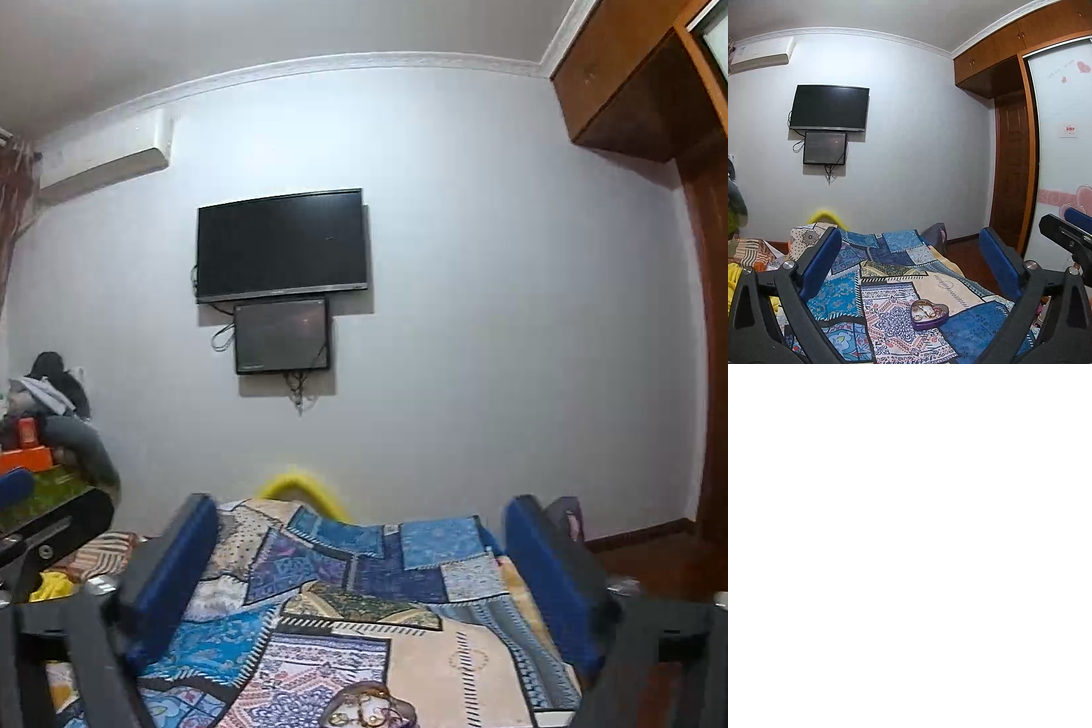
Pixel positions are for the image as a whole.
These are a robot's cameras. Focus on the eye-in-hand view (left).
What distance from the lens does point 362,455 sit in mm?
1680

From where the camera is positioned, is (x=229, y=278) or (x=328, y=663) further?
(x=229, y=278)

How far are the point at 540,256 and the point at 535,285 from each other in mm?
138

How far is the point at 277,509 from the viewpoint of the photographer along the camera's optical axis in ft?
3.354

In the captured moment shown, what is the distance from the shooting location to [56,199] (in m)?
1.731

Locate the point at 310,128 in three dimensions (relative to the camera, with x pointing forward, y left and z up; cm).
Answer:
(171.0, 24.4, 112.0)

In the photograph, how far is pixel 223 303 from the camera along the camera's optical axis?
66.58 inches

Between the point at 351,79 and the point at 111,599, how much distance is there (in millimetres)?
2212

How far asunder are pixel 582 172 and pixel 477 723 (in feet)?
7.067

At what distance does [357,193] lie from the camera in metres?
1.624

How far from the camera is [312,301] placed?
5.317 feet

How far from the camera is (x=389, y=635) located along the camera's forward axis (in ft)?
1.593

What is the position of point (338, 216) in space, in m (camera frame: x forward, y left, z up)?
(1.624, 0.102, 0.608)

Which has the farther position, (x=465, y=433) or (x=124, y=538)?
(x=465, y=433)

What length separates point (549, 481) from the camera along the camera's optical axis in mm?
1662

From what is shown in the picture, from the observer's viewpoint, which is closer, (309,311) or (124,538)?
(124,538)

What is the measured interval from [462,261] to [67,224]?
2.047m

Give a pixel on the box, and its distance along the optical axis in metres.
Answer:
[367,718], 0.310 metres
